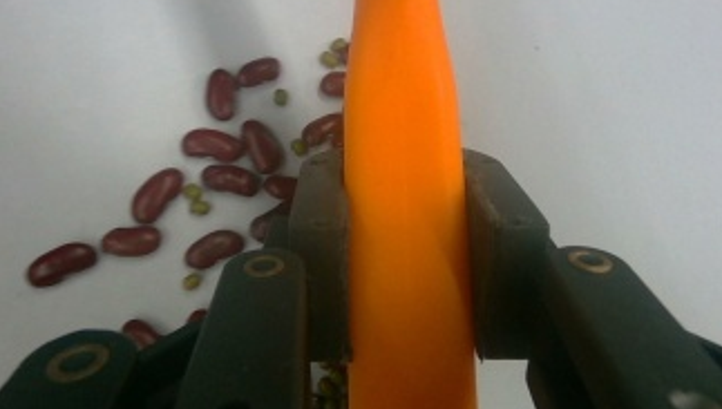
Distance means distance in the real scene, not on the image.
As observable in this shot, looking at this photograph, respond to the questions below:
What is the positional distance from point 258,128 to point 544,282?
0.099 meters

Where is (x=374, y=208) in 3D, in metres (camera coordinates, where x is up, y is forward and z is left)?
(-0.001, 0.074, -0.002)

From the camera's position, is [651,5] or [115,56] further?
[651,5]

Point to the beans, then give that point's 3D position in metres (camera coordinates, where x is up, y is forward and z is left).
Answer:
[235,179], at (0.007, 0.139, 0.036)

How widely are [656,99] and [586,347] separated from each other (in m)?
0.175

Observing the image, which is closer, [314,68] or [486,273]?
[486,273]

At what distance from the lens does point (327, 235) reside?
6.9 centimetres

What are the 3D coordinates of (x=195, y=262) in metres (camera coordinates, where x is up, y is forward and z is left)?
(-0.016, 0.133, 0.045)

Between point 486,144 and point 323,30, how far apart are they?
0.219ft

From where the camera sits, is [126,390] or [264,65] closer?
[126,390]

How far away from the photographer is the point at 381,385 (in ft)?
0.240

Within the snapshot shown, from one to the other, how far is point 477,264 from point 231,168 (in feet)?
0.285

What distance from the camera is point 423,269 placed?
7.3cm

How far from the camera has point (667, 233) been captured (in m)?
0.184

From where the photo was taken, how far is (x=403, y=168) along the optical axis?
2.88 inches

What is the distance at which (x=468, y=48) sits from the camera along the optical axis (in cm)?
17.1

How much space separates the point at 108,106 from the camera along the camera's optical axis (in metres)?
0.134

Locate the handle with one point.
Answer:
(403, 63)

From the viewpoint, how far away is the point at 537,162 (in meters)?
0.172
